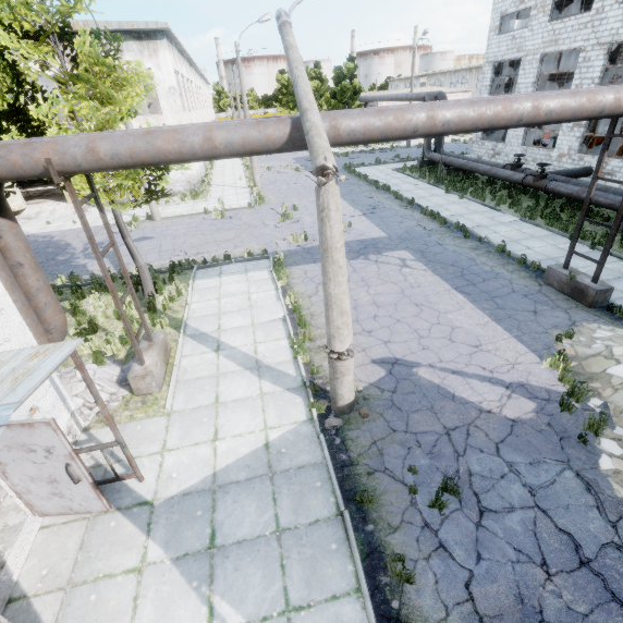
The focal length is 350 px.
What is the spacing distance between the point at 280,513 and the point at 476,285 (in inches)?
364

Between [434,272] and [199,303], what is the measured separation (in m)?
8.26

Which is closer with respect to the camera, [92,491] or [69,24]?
[92,491]

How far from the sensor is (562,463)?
6.01 m

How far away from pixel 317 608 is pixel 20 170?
7831 millimetres

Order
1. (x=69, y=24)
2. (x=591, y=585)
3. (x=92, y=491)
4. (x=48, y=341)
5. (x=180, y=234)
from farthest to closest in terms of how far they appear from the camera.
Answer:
(x=180, y=234) > (x=69, y=24) > (x=48, y=341) > (x=92, y=491) > (x=591, y=585)

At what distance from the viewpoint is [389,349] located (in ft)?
29.4

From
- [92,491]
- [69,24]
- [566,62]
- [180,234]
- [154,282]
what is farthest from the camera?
[566,62]

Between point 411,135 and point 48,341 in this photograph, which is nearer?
point 411,135

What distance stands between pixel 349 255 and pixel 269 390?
7.98 meters

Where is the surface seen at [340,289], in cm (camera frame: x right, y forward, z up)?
(50, 605, 39)

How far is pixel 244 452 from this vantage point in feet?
21.8

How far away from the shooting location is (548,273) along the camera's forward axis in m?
11.0

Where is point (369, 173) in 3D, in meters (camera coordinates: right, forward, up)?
(4.76, 28.47, 11.31)

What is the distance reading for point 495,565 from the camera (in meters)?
4.82

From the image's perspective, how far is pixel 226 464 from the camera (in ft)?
21.1

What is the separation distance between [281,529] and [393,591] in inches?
69.3

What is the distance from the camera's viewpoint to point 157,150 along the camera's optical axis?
19.1ft

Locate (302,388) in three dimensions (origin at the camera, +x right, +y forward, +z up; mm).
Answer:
(-215, 7993, -1751)

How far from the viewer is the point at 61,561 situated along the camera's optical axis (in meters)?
5.24

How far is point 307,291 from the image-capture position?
471 inches

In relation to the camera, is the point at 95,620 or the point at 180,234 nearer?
the point at 95,620

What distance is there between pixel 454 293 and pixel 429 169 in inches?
752
